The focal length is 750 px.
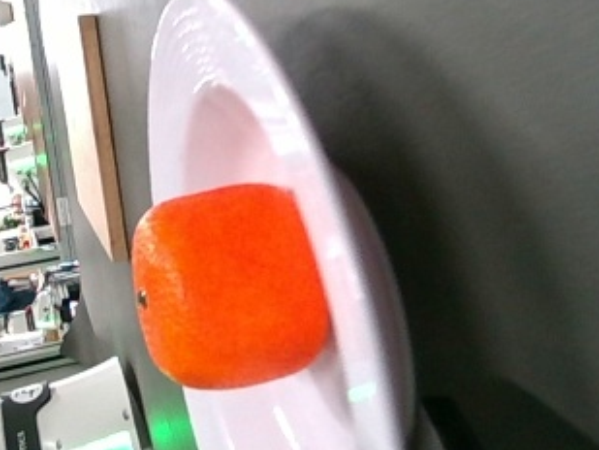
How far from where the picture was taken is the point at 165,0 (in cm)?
40.0

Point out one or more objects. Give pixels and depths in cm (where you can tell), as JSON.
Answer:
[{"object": "plate", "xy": [245, 107]}, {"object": "orange", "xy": [229, 284], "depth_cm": 21.0}]

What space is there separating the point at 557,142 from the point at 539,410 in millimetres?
57

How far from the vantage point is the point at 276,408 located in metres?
0.288

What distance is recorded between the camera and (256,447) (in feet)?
0.968

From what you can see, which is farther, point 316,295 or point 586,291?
point 316,295

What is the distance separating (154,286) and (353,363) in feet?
0.290

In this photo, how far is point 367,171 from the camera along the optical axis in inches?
8.40

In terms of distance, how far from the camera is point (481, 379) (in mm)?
179

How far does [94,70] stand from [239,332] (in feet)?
1.750

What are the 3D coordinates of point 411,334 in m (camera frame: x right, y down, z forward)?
(0.030, 0.029, 0.207)

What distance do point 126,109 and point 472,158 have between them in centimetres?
46.5

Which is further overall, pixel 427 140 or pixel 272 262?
pixel 272 262

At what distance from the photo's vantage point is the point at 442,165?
0.176m

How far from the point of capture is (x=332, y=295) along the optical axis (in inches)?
6.08

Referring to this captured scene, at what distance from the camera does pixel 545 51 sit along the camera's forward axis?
137 mm

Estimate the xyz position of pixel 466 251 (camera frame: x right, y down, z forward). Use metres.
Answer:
(0.037, 0.006, 0.174)

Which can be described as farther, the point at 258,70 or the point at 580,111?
the point at 258,70
